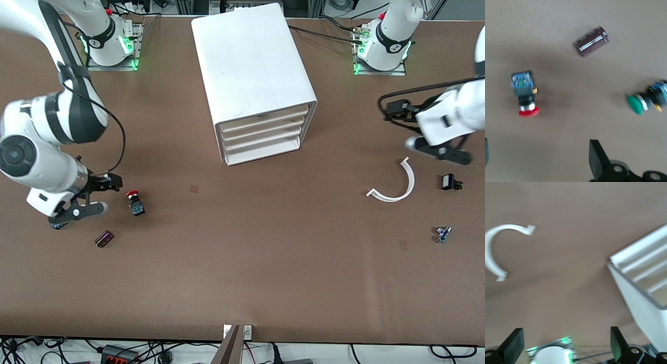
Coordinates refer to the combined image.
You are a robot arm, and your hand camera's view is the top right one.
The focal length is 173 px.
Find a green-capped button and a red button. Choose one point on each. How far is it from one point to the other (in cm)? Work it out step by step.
Green-capped button: pixel (650, 98), depth ≈ 30.3 cm
Red button: pixel (524, 95), depth ≈ 29.9 cm
Difference across the image ≈ 22.2 cm
Depth difference = 30.3 - 29.9 = 0.4 cm
Distance = sqrt(difference across the image^2 + depth difference^2) = sqrt(22.2^2 + 0.4^2) = 22.2 cm
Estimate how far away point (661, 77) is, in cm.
31.6
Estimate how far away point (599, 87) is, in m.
0.322
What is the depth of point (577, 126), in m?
0.343
